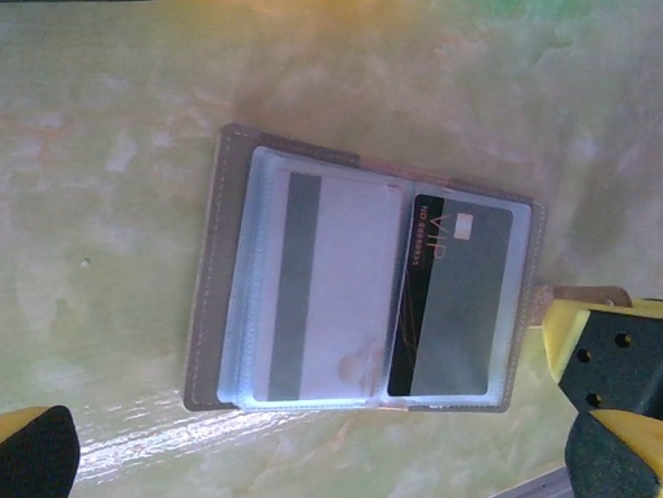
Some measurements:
Give the pixel coordinates of the card holder.
Answer:
x=206, y=309
What's the length of the vector from the surface at x=522, y=58 to the surface at x=546, y=161?
Answer:
around 2.0 inches
The surface at x=434, y=293 is how far from the camera?
Answer:
around 8.7 inches
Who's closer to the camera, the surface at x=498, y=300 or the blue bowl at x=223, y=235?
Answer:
There isn't a blue bowl in this view.
